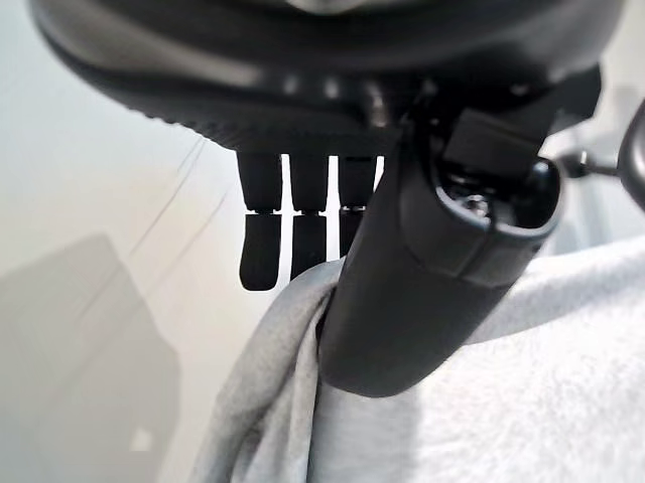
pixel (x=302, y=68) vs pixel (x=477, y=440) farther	pixel (x=477, y=440)
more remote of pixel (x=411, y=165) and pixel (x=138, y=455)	pixel (x=138, y=455)
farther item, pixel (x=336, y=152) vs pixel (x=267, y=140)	pixel (x=336, y=152)
